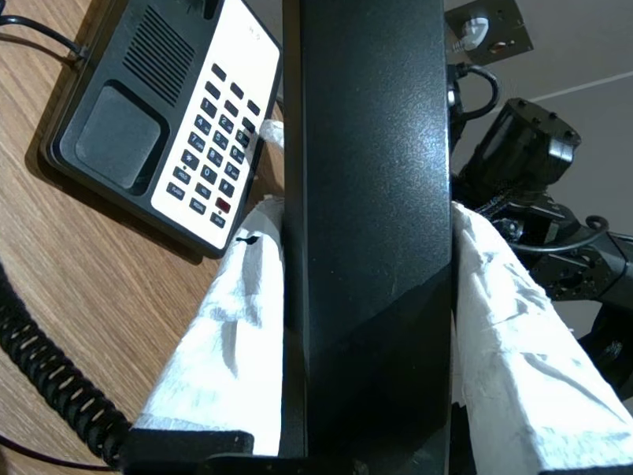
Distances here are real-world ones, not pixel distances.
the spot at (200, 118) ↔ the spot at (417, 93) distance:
30.3cm.
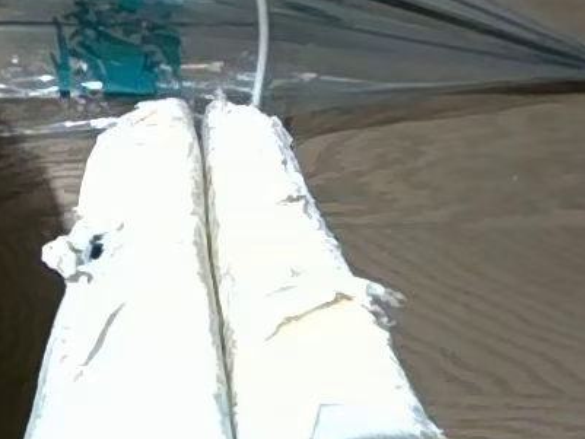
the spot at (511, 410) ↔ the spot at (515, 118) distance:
23.9cm.
